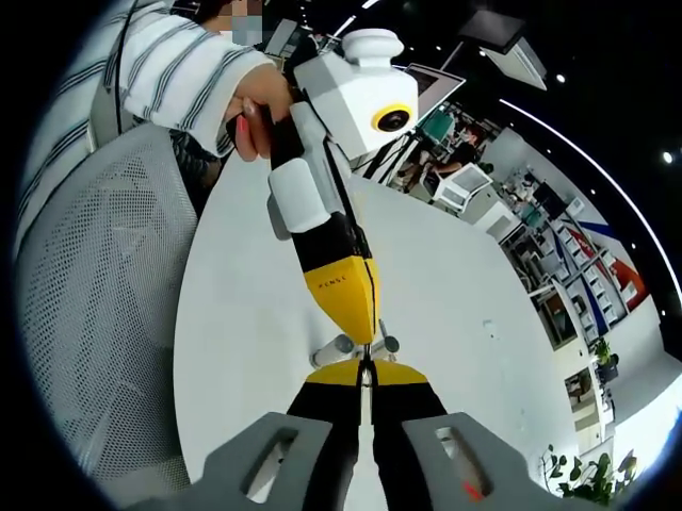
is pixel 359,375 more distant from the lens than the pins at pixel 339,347 no
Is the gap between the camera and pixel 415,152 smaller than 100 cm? no
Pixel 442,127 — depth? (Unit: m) 1.484
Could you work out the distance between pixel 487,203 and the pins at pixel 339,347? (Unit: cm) 345.5
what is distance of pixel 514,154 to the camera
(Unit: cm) 407.7
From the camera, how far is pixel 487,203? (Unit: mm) 2865
